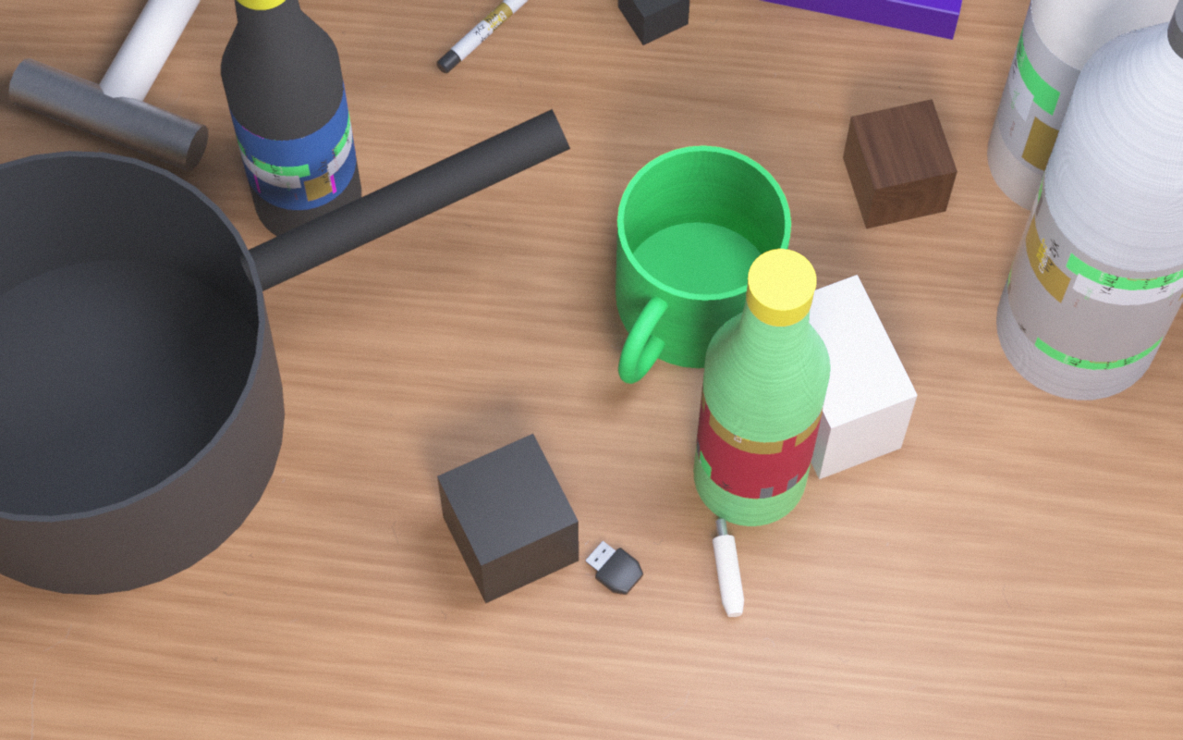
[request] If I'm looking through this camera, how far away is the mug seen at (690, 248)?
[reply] 1.35 m.
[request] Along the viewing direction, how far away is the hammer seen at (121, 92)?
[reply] 1.37 m.
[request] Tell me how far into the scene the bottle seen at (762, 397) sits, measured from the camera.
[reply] 1.15 m.
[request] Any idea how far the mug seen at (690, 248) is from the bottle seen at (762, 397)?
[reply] 0.22 m.
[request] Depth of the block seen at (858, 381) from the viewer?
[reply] 1.25 m.
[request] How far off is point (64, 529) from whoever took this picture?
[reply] 1.18 m.
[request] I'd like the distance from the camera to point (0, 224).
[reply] 1.29 m.
